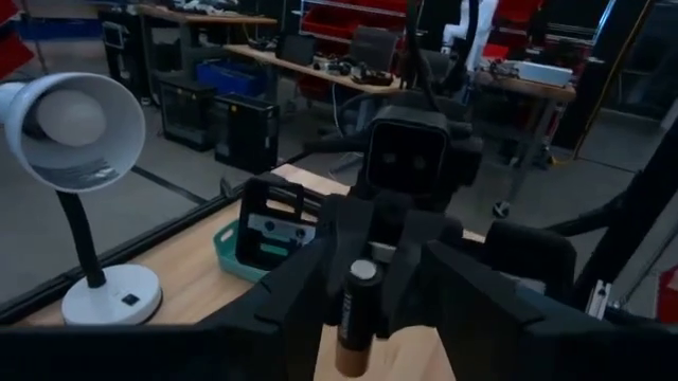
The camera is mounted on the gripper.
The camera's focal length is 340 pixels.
### What's the z-distance of the spot at (201, 113) from the camera? Roughly is fine. Reply in plain English.
Close to 281 cm.

### depth from camera for the spot at (661, 24)
Roughly is fine. Reply in plain English.
The spot at (661, 24) sits about 431 cm away.

### At what distance from the camera does the spot at (175, 128) appear? Roughly is fine. Reply in plain English.
302 cm, roughly.

### What's the z-distance of the spot at (319, 112) from the camera? Roughly is fine. Reply in plain English.
Depth: 421 cm.

### How far off is the spot at (296, 304) from whoever took this picture? Roughly is fine. Reply in plain English.
Depth: 7 cm.

